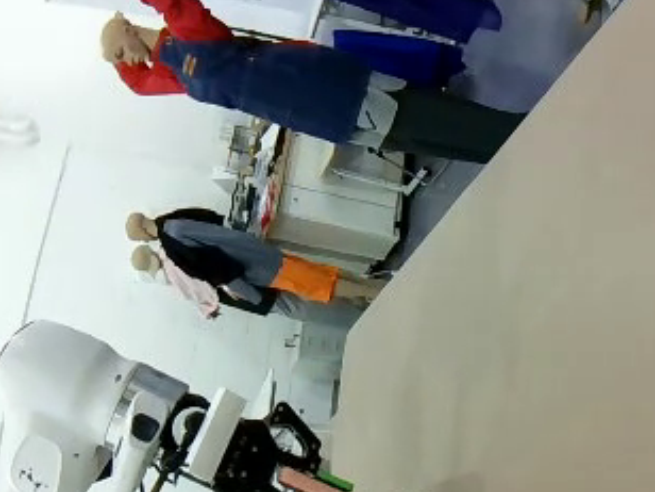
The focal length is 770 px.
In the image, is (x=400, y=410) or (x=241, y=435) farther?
(x=400, y=410)

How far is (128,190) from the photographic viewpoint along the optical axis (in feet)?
16.560

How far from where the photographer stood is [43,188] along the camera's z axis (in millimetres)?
4889

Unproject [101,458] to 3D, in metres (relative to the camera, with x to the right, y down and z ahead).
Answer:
(-0.217, 0.195, 0.689)

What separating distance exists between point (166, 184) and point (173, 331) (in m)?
0.980

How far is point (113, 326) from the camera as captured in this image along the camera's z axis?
4884 millimetres

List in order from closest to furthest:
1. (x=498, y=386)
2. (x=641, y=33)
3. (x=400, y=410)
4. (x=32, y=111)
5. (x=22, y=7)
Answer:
(x=641, y=33) → (x=498, y=386) → (x=400, y=410) → (x=22, y=7) → (x=32, y=111)

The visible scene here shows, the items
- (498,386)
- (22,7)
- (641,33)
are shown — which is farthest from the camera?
(22,7)

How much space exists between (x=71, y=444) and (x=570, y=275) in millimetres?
459

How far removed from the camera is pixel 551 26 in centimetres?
258.0

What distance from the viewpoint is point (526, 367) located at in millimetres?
607

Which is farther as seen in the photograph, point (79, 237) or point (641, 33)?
point (79, 237)

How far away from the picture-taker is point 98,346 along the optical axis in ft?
2.282

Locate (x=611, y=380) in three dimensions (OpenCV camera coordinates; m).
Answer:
(0.185, 0.085, 0.473)

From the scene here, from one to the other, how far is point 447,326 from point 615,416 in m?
0.373

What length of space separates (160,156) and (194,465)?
4620mm

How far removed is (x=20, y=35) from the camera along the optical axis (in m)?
4.156

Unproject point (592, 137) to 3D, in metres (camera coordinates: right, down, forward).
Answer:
(0.204, -0.088, 0.576)

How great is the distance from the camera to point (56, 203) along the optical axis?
4.916 m

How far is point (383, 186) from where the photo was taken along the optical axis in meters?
4.327

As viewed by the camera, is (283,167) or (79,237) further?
(79,237)

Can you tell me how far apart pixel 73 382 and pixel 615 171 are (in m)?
0.490

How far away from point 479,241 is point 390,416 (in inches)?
12.49
